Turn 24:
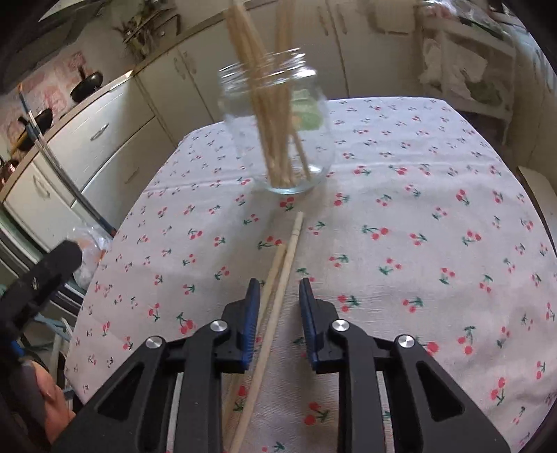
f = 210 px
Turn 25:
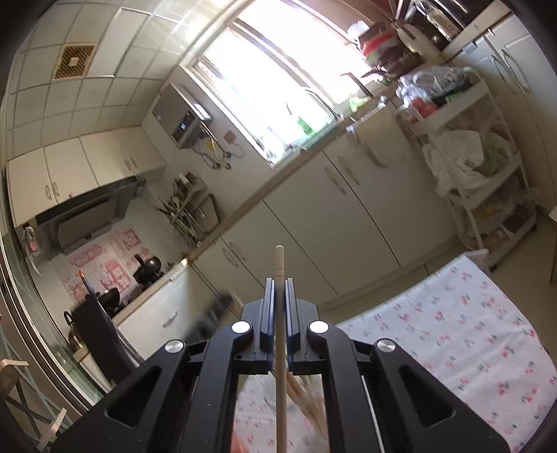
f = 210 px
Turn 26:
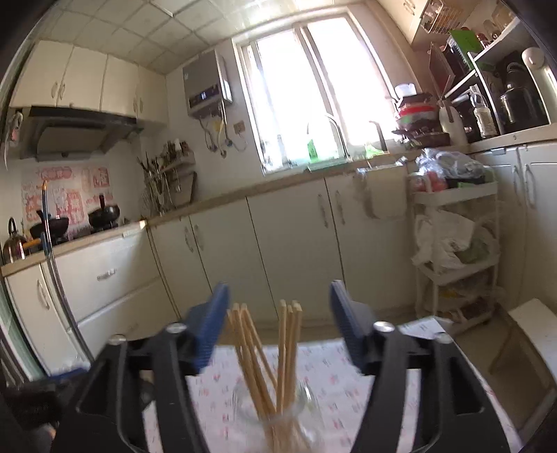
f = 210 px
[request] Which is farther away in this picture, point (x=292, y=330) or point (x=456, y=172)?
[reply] point (x=456, y=172)
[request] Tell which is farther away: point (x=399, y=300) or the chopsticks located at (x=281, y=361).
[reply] point (x=399, y=300)
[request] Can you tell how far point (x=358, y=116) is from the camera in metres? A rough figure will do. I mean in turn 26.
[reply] approximately 1.33 m
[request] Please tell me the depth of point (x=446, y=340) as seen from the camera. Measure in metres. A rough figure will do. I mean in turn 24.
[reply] approximately 0.08 m
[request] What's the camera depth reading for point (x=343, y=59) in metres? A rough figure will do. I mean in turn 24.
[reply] approximately 0.63 m
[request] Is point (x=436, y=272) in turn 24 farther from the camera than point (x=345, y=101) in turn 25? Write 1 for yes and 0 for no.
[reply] 0
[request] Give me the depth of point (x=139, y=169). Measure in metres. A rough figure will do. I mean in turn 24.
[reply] approximately 1.03 m
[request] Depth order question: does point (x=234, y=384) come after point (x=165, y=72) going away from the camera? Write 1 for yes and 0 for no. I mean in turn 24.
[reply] 0
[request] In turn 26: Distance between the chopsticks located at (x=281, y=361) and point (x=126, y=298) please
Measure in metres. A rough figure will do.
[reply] approximately 1.22 m
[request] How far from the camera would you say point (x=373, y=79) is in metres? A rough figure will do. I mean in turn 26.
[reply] approximately 1.22 m
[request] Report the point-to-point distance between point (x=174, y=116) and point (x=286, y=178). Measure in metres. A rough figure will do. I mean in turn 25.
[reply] approximately 1.23 m
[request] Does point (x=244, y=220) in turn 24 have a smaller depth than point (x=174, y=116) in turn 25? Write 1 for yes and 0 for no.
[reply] 1
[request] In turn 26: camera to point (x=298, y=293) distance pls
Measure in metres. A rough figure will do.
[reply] approximately 1.04 m
